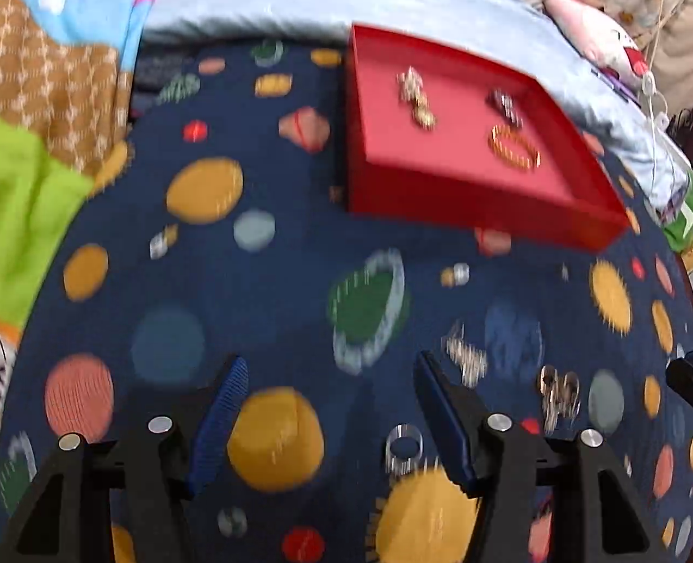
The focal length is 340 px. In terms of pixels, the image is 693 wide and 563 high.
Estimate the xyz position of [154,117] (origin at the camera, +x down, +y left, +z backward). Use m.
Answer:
(-0.141, 0.165, -0.229)

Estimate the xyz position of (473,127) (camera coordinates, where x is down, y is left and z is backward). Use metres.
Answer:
(-0.153, -0.129, -0.293)

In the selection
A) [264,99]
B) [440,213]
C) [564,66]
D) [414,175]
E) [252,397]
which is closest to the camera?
[252,397]

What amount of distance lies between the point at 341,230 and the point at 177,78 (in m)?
0.25

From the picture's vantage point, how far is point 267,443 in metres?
0.14

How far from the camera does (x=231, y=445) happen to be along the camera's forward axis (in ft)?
0.44

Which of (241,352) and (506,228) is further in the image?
(506,228)

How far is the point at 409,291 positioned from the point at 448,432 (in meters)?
0.11

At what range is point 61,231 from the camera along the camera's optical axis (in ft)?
0.65

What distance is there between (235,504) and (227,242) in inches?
5.52

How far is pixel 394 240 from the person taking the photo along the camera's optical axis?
20.5 centimetres

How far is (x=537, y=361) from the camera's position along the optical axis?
0.19m

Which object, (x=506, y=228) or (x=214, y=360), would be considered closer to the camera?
(x=214, y=360)

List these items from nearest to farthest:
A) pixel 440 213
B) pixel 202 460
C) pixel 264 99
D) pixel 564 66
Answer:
pixel 202 460, pixel 440 213, pixel 264 99, pixel 564 66

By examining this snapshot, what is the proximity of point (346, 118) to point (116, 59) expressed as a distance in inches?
9.76

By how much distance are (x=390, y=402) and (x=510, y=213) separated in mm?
143

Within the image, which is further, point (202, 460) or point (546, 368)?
point (546, 368)

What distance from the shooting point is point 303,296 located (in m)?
0.18

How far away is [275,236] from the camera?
191mm

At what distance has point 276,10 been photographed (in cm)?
28.8

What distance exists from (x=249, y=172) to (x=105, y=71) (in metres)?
0.21

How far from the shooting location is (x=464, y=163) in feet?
0.85

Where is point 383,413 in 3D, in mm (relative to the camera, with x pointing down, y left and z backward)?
(65, -19, -157)
